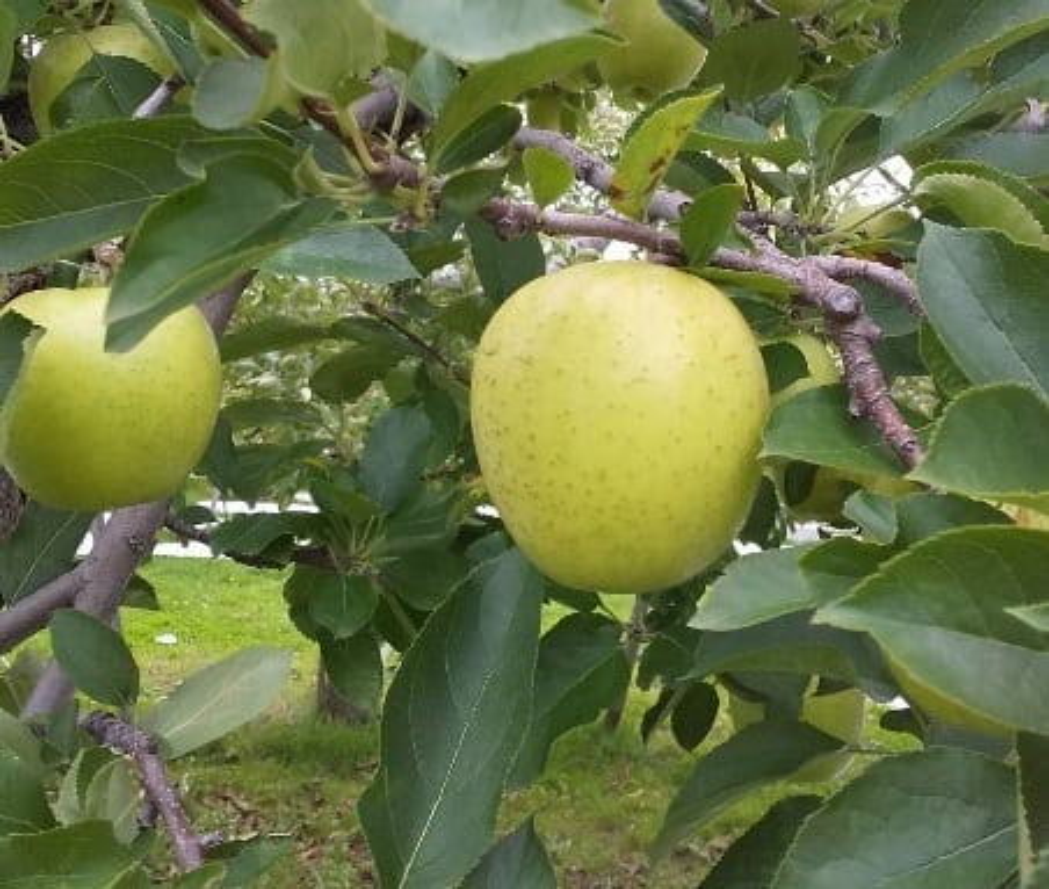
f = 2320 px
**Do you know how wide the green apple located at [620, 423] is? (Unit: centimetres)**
I'd say 7.5 cm.

